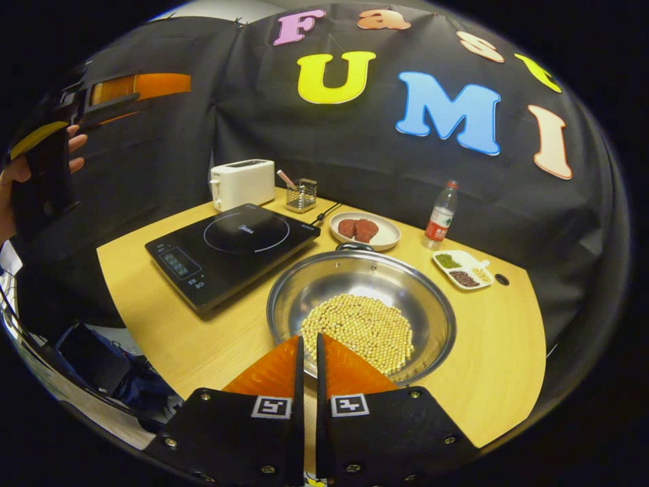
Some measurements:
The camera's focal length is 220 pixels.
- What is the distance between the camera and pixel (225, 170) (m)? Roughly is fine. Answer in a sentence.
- Seen from the camera, pixel (225, 170) lies at a depth of 0.55 metres.
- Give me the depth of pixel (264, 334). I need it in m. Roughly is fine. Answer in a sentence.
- In this image, the depth of pixel (264, 334) is roughly 0.28 metres.
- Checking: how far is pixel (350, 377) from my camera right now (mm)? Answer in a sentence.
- The distance between the lens and pixel (350, 377) is 90 millimetres.
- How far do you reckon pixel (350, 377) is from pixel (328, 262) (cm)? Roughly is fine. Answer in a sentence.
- The direct distance between pixel (350, 377) and pixel (328, 262) works out to 28 centimetres.
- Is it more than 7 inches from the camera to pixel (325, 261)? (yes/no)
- Yes.
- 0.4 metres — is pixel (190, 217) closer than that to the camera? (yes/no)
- No.
